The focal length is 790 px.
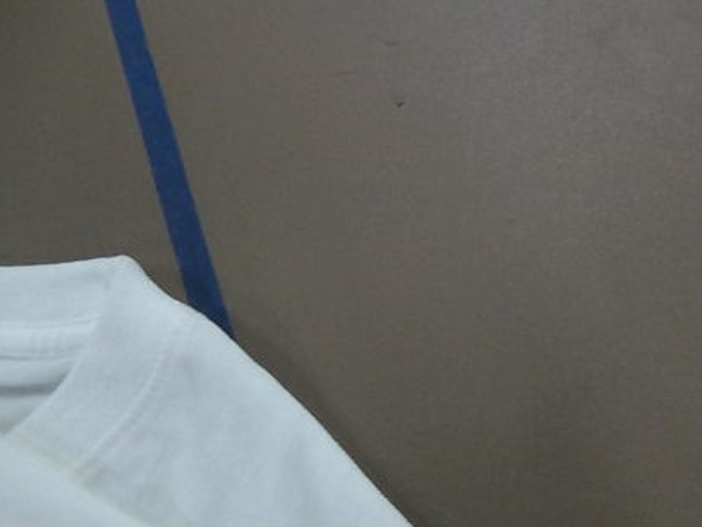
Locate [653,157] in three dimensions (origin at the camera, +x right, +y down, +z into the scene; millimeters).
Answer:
(86, -30, 221)

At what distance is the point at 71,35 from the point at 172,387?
129 mm

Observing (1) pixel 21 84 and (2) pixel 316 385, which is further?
(1) pixel 21 84

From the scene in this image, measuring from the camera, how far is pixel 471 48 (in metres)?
0.242

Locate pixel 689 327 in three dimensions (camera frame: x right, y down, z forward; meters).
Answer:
(0.089, 0.017, 0.205)

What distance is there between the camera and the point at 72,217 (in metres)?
0.250

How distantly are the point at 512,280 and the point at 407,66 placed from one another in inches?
2.98

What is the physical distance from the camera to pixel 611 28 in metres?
0.235

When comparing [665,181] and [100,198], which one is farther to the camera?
[100,198]

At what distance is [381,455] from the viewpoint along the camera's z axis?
0.211m

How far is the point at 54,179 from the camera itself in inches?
10.05

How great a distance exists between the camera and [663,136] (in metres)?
0.222

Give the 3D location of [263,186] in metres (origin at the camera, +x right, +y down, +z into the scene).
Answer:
(-0.026, -0.023, 0.241)

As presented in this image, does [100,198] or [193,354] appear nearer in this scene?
[193,354]

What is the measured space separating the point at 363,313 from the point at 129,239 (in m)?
0.076

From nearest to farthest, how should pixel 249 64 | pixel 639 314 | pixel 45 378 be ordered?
pixel 639 314 < pixel 45 378 < pixel 249 64

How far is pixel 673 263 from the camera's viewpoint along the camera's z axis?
0.211m

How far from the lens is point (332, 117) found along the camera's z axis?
243 millimetres

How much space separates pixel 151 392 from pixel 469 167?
0.110m

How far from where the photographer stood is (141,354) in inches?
8.87

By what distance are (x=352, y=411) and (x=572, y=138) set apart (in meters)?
0.100

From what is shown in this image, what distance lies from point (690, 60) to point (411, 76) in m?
0.083

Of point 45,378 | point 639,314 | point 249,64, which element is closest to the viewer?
point 639,314
